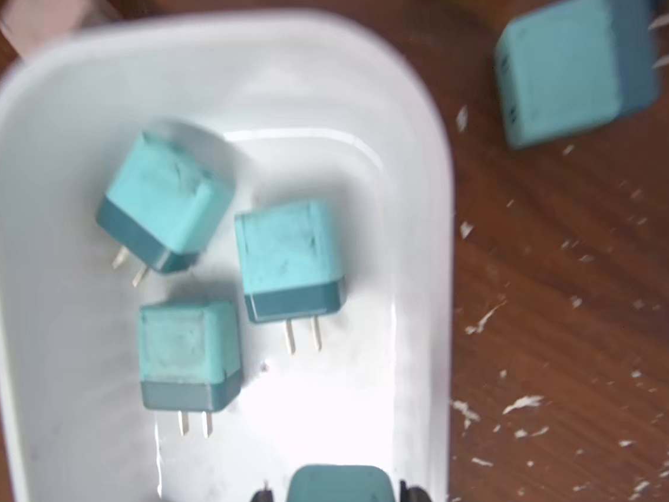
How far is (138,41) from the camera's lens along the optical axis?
0.127 metres

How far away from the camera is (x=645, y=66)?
0.465ft

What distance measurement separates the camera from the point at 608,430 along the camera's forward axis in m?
0.180

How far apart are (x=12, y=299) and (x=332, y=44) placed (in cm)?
14.2

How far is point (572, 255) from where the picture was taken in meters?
0.177

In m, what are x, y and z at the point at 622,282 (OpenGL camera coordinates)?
(0.122, -0.014, -0.176)

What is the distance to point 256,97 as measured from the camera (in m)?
0.165

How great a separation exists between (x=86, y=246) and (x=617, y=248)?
0.757 feet

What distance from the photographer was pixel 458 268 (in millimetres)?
183

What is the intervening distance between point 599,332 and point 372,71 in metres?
0.143

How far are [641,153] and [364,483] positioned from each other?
0.564 feet

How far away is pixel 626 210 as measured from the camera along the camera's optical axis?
17.4 centimetres

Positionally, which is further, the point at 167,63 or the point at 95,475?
the point at 95,475

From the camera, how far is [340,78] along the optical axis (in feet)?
0.481

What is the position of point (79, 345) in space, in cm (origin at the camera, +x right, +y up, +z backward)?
(-11.5, -4.0, -17.0)

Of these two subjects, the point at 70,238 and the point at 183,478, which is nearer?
the point at 70,238

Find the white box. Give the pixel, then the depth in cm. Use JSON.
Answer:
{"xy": [18, 240], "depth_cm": 14.4}
